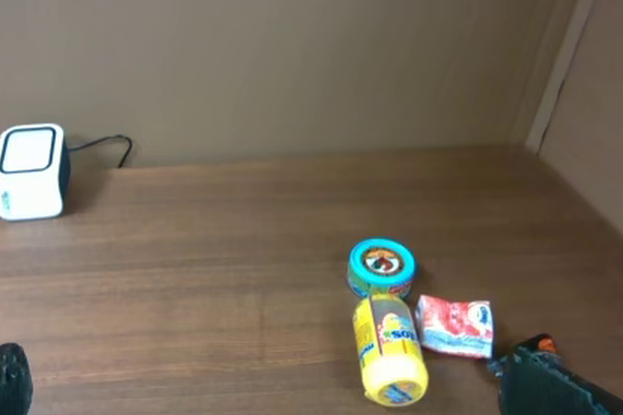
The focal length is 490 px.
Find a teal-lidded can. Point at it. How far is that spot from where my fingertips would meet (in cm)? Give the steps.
Where the fingertips would meet: pixel (263, 368), depth ≈ 9.5 cm
Teal-lidded can: pixel (381, 271), depth ≈ 54.0 cm
Ahead = object depth − fingertip depth = 54.0 − 9.5 = 44.5 cm
Right of the fingertips ≈ 12.9 cm
Down from the fingertips ≈ 5.6 cm
Total distance = √(ahead² + right² + down²) = √(44.5² + 12.9² + 5.6²) = 46.7 cm
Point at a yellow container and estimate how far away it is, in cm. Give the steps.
Pixel: (387, 346)
Edges: (378, 295), (400, 404)
Apparent span = √((400 − 378)² + (404 − 295)²) = 111 px
Actual span ≈ 9.8 cm
Depth = focal length × actual span / apparent span = 490 × 9.8 / 111 = 43.3 cm
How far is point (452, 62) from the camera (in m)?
0.74
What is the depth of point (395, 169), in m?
0.77
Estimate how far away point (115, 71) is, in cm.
70.5
